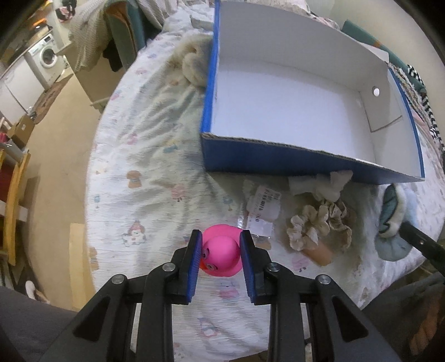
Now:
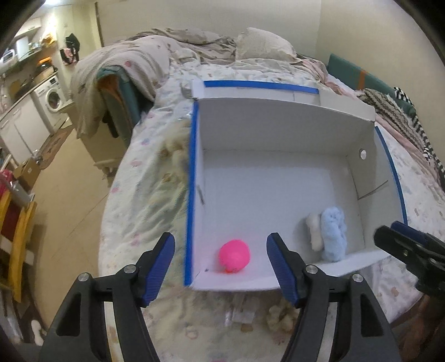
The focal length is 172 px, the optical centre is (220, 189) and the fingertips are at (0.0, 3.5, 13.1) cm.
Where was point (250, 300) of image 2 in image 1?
[269, 204]
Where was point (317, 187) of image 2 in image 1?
[332, 106]
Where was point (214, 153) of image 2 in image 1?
[229, 59]
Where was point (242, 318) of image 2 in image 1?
[259, 230]
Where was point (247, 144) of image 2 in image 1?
[264, 55]
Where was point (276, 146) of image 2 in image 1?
[292, 63]
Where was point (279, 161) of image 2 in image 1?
[295, 77]
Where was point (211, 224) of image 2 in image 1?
[223, 119]
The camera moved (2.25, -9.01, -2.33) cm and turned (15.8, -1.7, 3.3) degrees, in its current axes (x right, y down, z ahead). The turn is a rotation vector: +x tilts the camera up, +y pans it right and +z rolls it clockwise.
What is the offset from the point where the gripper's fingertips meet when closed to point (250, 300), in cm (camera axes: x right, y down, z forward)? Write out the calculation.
In image 1: (269, 204)
Lens distortion: too large to triangulate
Depth ≈ 21.0 cm
Right of the camera ≈ 4.4 cm
Down from the camera ≈ 16.1 cm
From the fingertips = (right, down, depth) − fingertips = (4.4, 16.1, 21.0) − (0.0, 3.5, 13.1) = (4.4, 12.6, 7.9) cm
Would the fingertips close on that exact spot? no
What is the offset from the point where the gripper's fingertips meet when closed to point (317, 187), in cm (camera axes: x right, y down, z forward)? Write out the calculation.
In image 1: (332, 106)
Lens distortion: too large to triangulate
Depth ≈ 29.3 cm
Right of the camera ≈ 18.6 cm
Down from the camera ≈ -0.5 cm
From the fingertips = (right, down, depth) − fingertips = (18.6, -0.5, 29.3) − (0.0, 3.5, 13.1) = (18.6, -4.0, 16.2) cm
Would the fingertips close on that exact spot? no
